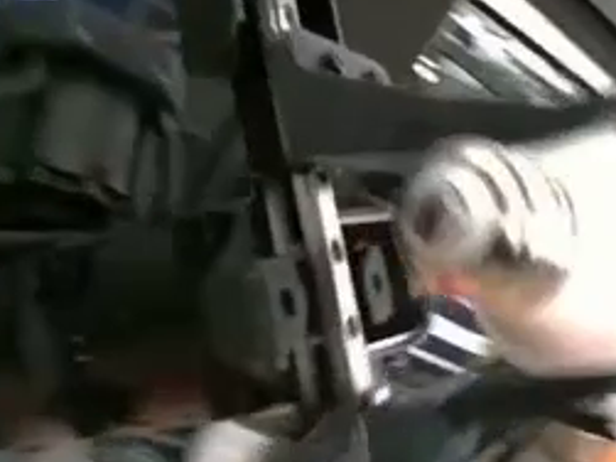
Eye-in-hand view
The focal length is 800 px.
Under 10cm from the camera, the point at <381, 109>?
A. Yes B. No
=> B.
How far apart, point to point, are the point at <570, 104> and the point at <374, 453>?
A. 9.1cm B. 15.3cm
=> A.
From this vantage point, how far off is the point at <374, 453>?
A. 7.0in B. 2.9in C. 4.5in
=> A.
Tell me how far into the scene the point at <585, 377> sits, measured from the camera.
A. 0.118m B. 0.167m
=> B.
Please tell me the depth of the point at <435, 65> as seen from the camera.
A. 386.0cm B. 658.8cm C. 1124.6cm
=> A.
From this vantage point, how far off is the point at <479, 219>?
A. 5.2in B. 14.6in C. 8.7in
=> A.
